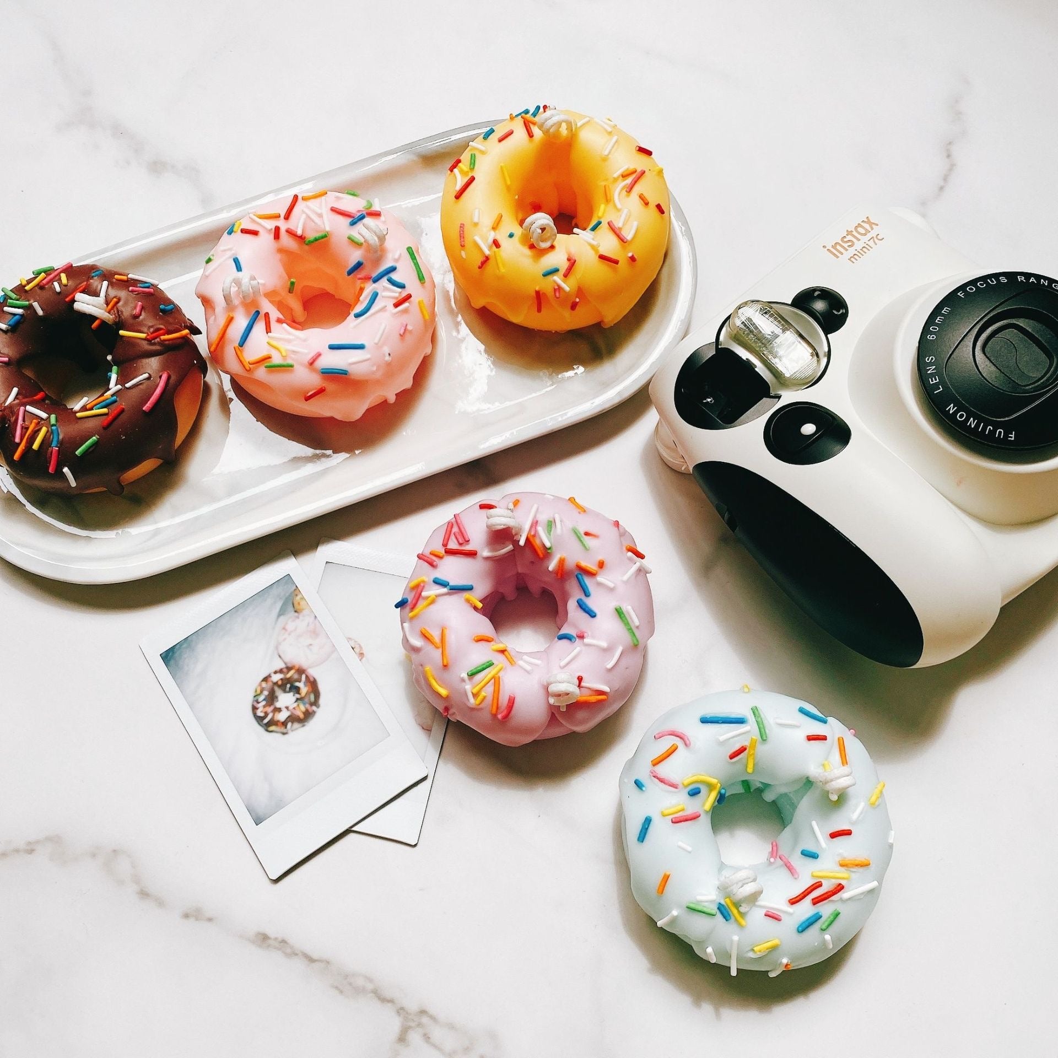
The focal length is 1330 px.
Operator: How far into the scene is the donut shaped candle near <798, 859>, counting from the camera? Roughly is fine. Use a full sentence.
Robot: Along the camera's viewing axis, the donut shaped candle near <798, 859> is 394 millimeters out.
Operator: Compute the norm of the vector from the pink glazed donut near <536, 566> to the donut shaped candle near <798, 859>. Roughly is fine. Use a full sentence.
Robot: The estimated distance from the donut shaped candle near <798, 859> to the pink glazed donut near <536, 566> is 117 millimeters.
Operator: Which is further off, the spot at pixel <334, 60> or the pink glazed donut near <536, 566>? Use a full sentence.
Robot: Between the spot at pixel <334, 60> and the pink glazed donut near <536, 566>, the greater distance from the camera belongs to the spot at pixel <334, 60>.
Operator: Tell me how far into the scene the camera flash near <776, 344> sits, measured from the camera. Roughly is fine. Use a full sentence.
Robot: The distance from the camera to the camera flash near <776, 344> is 400 millimeters.
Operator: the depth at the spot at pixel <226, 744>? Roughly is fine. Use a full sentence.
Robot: The spot at pixel <226, 744> is at a depth of 424 millimeters.
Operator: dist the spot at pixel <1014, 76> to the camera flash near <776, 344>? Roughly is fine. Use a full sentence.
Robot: The Euclidean distance from the spot at pixel <1014, 76> to the camera flash near <776, 344> measures 168 millimeters.
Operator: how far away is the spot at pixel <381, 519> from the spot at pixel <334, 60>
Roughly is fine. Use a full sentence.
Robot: The spot at pixel <381, 519> lies at a distance from the spot at pixel <334, 60> of about 173 millimeters.
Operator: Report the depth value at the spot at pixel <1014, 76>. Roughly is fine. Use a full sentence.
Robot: Seen from the camera, the spot at pixel <1014, 76> lies at a depth of 479 millimeters.
